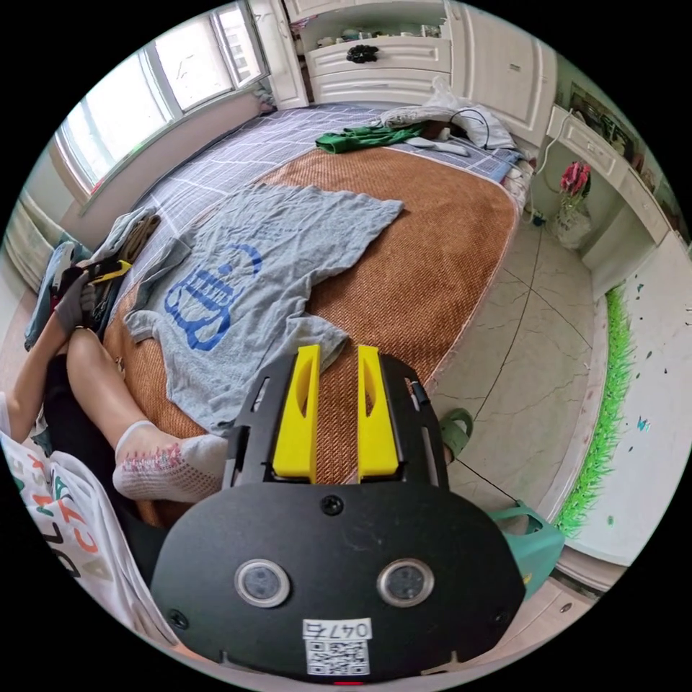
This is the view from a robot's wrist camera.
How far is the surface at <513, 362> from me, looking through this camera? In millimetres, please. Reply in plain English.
From the lens, the surface at <513, 362> is about 859mm away.

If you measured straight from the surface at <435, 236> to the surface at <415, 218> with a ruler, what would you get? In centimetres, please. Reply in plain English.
distance from the surface at <435, 236> to the surface at <415, 218> is roughly 6.9cm

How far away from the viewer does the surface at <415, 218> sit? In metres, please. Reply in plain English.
Seen from the camera, the surface at <415, 218> lies at a depth of 0.378m.

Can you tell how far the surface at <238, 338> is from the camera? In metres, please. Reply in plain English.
In camera coordinates, the surface at <238, 338> has a depth of 0.302m.

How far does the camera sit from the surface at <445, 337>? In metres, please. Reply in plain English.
Measured from the camera, the surface at <445, 337> is 0.279m away.

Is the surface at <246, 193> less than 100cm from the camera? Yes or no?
Yes

